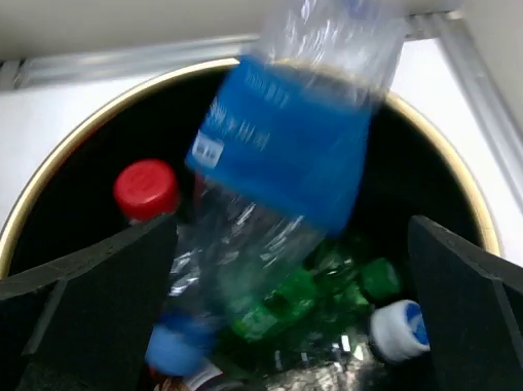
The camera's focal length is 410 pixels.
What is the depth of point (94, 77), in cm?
57.2
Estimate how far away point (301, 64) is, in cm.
18.3
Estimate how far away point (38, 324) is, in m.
0.075
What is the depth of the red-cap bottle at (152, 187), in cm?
20.8
